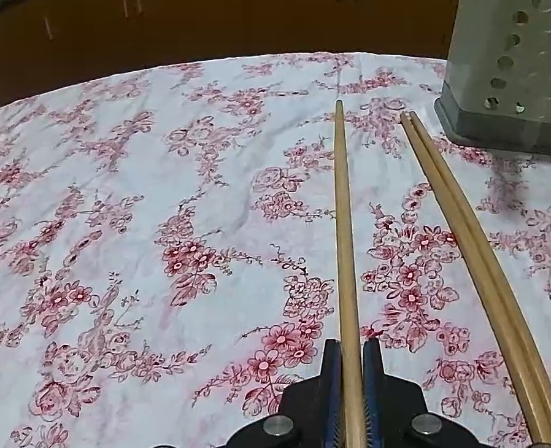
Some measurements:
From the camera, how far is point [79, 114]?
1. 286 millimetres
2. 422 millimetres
1
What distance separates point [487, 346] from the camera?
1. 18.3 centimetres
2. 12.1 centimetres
2
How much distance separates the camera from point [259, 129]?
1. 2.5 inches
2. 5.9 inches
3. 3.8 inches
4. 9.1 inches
4
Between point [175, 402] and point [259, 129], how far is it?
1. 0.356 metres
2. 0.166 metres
2
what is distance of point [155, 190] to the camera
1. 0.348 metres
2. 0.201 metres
2
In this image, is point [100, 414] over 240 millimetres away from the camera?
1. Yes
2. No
2
